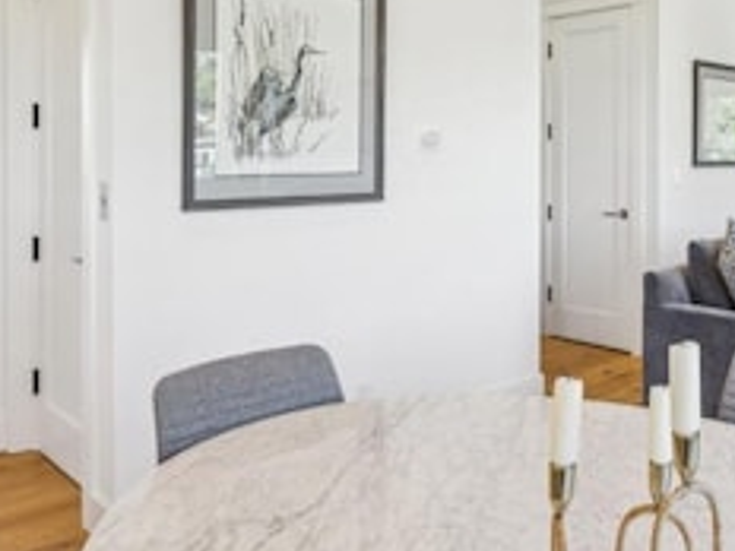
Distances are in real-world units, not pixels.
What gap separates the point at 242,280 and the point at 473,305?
44.1 inches

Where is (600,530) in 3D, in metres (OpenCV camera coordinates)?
(0.37, 0.39, 1.36)

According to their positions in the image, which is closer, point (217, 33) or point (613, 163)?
point (217, 33)

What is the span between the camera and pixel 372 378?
3.81 m

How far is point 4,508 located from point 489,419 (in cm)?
246

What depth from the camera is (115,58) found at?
3.15 meters

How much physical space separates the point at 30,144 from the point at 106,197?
1.27m

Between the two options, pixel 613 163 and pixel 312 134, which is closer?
pixel 312 134

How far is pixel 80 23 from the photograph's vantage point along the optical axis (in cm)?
378

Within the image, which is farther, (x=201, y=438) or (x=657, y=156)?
(x=657, y=156)

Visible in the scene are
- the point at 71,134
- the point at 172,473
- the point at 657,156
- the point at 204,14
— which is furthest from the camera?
the point at 657,156

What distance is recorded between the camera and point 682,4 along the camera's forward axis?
4807 millimetres

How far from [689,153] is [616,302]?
1.04m

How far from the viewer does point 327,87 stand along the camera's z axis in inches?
139

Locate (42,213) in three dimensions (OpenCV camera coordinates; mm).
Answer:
(-1318, -310, 4301)

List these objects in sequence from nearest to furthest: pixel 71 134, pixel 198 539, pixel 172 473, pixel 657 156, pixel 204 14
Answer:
1. pixel 198 539
2. pixel 172 473
3. pixel 204 14
4. pixel 71 134
5. pixel 657 156

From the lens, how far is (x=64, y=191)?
4065 millimetres

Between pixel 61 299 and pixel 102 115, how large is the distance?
3.86ft

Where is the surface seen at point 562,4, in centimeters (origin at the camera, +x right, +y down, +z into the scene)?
(124, -175, 533)

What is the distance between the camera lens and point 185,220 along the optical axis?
131 inches

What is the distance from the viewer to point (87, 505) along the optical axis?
3509mm

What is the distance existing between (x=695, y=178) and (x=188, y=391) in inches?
152

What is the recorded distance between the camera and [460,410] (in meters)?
2.02
